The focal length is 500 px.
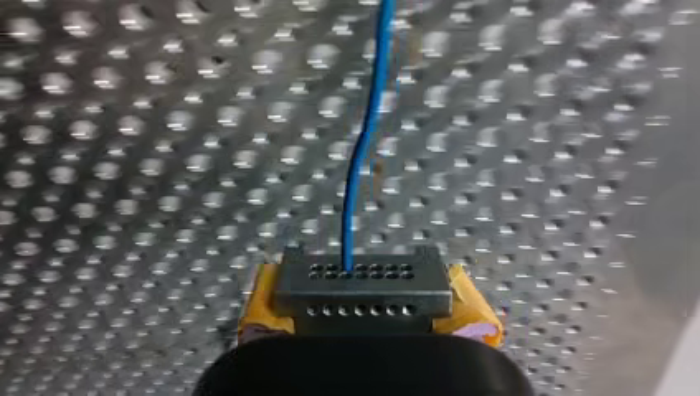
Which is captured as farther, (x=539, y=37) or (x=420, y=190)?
(x=420, y=190)

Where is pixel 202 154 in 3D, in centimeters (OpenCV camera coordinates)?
(-6.2, -2.4, 20.4)

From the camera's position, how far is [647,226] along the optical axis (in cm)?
22.6

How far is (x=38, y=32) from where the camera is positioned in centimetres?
17.2

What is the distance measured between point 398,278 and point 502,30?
10.2 cm

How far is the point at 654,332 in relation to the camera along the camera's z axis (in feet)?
0.905

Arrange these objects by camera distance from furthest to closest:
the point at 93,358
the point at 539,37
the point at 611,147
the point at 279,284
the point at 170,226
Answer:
the point at 93,358
the point at 170,226
the point at 611,147
the point at 539,37
the point at 279,284

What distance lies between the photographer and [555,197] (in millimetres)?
216

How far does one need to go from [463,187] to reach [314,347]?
146mm

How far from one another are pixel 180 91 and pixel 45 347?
203 millimetres

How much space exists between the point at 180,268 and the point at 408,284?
0.549ft

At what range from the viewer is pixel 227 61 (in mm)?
179

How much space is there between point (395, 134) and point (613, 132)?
0.085 m

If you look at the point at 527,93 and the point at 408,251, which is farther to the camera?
the point at 408,251

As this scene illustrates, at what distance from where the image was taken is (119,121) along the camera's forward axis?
0.640ft

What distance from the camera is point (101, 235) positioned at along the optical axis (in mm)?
235

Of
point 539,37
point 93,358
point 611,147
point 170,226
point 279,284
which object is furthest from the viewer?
point 93,358

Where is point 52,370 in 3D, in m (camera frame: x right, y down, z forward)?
(-0.188, 0.099, 0.312)

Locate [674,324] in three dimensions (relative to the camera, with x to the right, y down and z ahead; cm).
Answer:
(17.5, 6.1, 27.1)

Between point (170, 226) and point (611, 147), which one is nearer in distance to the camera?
point (611, 147)

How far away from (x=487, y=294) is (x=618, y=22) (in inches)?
5.56

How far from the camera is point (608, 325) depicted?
0.895 feet

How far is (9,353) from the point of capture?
30.0 cm
